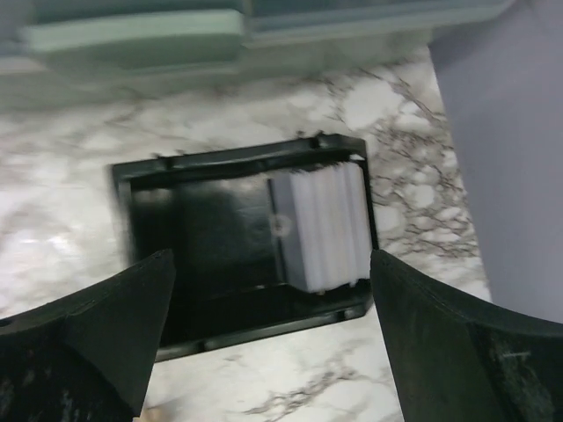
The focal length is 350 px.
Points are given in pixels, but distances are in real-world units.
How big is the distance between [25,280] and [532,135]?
41.8 centimetres

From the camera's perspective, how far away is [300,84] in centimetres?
29.2

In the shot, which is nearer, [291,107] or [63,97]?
[63,97]

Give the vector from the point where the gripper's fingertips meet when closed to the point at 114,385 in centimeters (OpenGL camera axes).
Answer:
(-4.2, -2.9, 5.2)

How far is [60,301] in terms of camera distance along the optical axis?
0.302ft

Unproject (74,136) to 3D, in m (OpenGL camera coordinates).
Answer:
(-0.161, 0.059, -0.262)

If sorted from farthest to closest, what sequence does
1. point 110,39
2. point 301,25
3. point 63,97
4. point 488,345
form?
point 63,97, point 301,25, point 110,39, point 488,345

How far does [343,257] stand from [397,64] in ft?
0.61

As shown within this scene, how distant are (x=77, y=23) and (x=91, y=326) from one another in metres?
0.12

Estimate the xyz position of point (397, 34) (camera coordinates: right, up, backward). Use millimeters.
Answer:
(79, 126, -240)

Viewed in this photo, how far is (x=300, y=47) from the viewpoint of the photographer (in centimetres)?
22.6

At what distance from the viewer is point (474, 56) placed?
30.7 cm

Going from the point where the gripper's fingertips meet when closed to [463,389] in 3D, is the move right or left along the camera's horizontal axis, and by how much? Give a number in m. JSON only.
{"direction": "right", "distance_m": 0.043}

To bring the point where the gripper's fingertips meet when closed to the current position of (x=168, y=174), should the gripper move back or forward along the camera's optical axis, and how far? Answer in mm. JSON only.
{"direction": "forward", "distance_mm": 61}

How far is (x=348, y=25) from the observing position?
18.2 cm

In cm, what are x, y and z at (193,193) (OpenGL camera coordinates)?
(-7.3, 1.6, -27.7)

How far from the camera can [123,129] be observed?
0.879 ft

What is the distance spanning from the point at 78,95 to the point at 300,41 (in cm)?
16.8

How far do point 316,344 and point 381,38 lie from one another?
0.819ft

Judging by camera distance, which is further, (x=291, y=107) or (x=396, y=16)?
(x=291, y=107)

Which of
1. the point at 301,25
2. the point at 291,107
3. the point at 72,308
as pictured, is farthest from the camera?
the point at 291,107

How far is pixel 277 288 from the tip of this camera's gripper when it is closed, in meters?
0.14

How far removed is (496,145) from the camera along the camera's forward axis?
31.5 centimetres

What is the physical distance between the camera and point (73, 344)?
78 millimetres

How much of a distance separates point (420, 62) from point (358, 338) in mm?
257

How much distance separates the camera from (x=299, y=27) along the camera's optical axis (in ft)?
0.58

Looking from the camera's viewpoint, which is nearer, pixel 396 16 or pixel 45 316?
pixel 45 316
